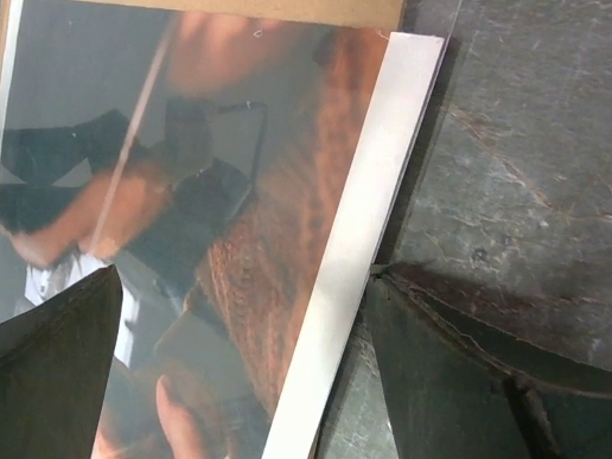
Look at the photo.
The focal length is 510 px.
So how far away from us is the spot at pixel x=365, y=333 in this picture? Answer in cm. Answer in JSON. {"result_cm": 16.0}
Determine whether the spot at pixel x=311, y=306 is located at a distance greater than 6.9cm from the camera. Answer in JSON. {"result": true}
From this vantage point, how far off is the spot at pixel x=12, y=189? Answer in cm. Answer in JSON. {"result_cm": 31.3}
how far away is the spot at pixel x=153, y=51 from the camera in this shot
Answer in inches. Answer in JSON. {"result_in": 8.7}
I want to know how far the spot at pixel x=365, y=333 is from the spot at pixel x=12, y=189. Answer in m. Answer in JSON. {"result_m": 0.265}
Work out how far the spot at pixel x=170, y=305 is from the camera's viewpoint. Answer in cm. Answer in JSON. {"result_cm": 21.1}
